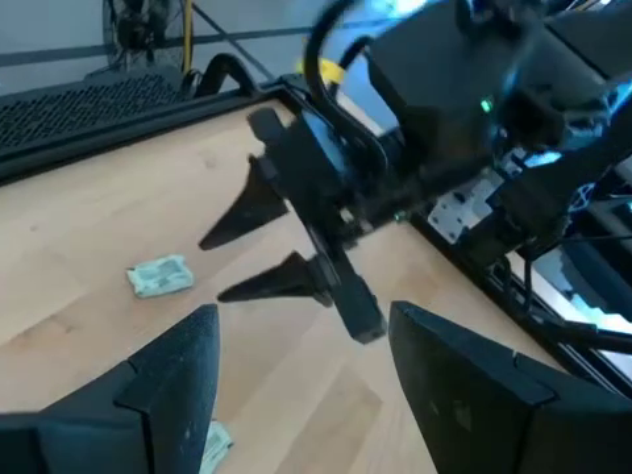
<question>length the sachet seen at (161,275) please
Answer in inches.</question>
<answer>2.0 inches</answer>
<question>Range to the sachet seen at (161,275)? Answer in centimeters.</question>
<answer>35.8 centimeters</answer>
